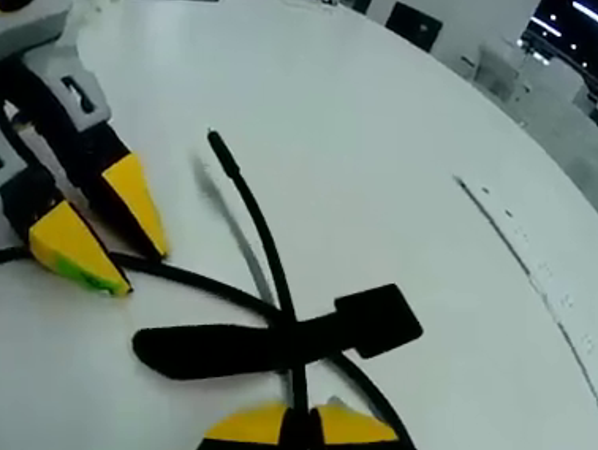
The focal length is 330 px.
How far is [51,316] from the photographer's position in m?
0.109

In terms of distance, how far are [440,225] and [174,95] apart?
0.244m

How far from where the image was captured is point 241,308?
14.6 cm

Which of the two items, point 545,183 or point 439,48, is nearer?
point 545,183

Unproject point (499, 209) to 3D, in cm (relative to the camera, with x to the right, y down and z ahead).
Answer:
(20.9, -1.8, 30.4)

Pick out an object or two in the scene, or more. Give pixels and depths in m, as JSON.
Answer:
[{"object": "strip", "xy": [530, 279], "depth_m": 0.245}, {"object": "strap", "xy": [246, 347], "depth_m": 0.120}]

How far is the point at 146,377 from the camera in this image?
0.360 ft

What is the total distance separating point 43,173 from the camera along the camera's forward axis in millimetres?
105

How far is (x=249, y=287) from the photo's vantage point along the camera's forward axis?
15.5 centimetres

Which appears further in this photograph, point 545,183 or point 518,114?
point 518,114

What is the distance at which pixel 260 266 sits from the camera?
0.165m

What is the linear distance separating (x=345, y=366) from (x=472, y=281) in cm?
13.1

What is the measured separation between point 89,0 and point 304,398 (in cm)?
53.3

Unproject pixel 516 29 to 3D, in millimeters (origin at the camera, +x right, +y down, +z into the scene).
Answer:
(2020, -1863, 2222)

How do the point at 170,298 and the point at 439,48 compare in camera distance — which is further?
the point at 439,48

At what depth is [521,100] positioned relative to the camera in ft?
6.072

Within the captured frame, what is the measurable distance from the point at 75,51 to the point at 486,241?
0.326 m

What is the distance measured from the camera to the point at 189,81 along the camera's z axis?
0.282 metres
